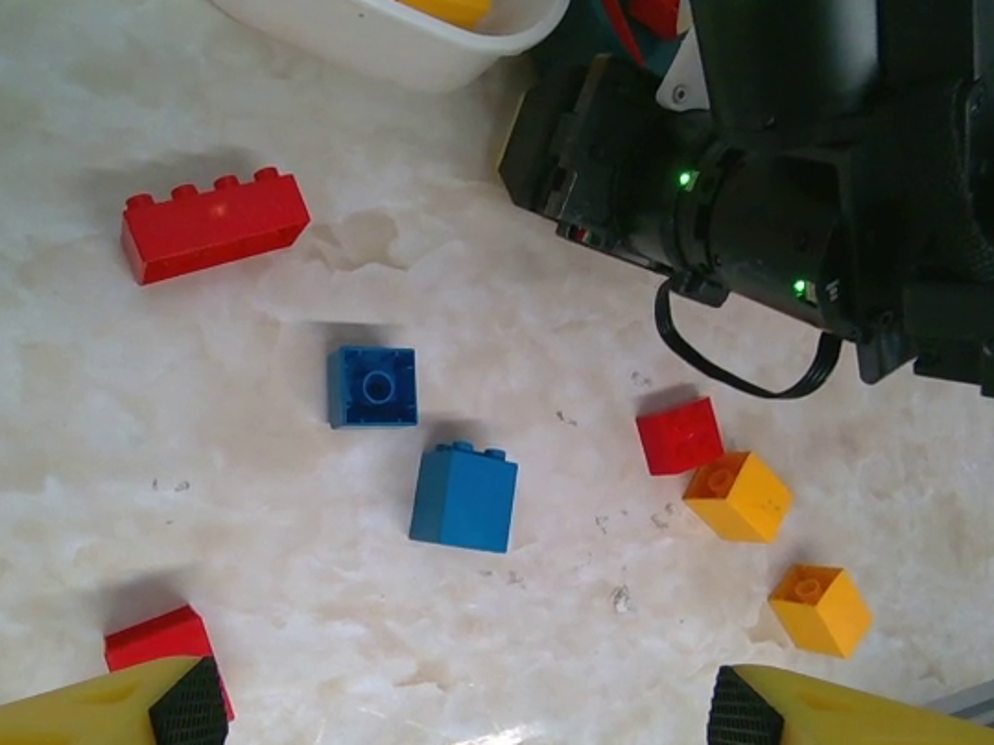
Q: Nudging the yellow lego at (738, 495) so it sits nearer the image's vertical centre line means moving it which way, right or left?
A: left
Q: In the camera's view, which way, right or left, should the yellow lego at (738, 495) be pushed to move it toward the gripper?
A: left
